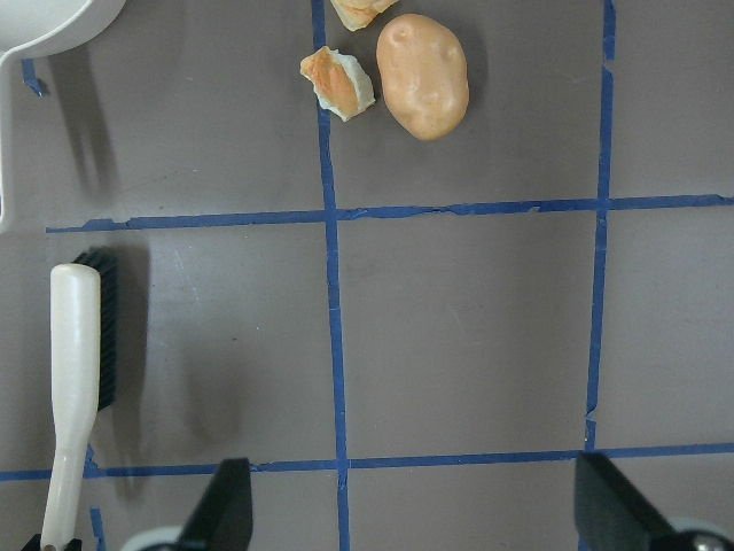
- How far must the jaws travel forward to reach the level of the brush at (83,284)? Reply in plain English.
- In the gripper's forward direction, the gap from the tips to the brush measures 0.281 m.
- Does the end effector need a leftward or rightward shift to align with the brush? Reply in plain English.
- With the gripper as reference, the brush sits to the left.
